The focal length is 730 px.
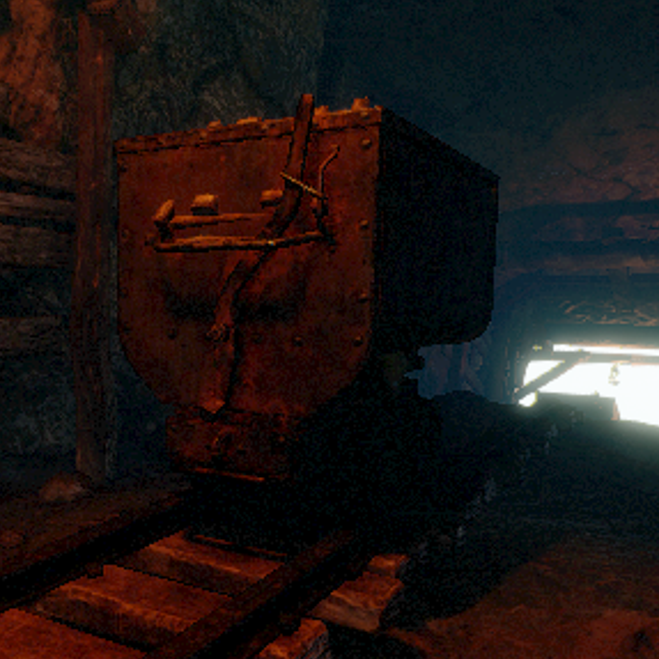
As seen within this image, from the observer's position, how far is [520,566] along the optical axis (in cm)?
316

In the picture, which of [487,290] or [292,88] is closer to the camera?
[487,290]

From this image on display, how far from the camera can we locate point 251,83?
22.6 ft

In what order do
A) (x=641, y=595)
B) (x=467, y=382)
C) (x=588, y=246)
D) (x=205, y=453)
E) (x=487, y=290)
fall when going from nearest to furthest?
(x=205, y=453) < (x=641, y=595) < (x=487, y=290) < (x=588, y=246) < (x=467, y=382)

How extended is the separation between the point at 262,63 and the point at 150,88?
1577 millimetres

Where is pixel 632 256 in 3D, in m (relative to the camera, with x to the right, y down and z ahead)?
(4.30, -1.02, 11.51)

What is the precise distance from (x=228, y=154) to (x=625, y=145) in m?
8.90

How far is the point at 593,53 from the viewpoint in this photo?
341 inches

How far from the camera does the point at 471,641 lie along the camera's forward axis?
2587 millimetres

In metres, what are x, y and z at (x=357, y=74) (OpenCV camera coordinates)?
(0.25, -3.08, 9.33)

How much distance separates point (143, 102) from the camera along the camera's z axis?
18.3 ft

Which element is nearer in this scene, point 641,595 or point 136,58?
point 641,595

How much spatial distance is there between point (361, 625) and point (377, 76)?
326 inches

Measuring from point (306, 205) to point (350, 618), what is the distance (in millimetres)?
1273

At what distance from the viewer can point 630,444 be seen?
655 cm

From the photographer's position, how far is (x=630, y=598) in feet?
9.02

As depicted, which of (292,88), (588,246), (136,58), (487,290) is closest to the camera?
(487,290)

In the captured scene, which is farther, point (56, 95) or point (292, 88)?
point (292, 88)

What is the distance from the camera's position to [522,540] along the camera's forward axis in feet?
11.7

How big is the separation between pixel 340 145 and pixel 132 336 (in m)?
1.01

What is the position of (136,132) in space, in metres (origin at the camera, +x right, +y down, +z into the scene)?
(-1.50, -1.48, 5.53)

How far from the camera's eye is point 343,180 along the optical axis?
2.27 metres

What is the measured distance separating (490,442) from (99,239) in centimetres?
260
